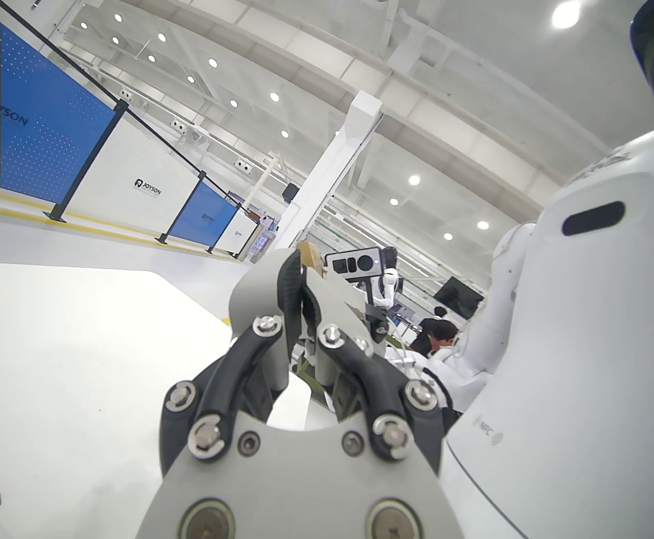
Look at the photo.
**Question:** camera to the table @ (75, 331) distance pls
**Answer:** Maybe 0.354 meters.

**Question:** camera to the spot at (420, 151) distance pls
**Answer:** Maybe 7.123 meters.

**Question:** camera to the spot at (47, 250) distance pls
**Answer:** Maybe 1.453 meters.

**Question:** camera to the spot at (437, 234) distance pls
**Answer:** Maybe 8.911 meters.

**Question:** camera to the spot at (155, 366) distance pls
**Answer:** Maybe 0.402 meters.

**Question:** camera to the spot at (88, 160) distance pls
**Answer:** Maybe 1.903 meters.

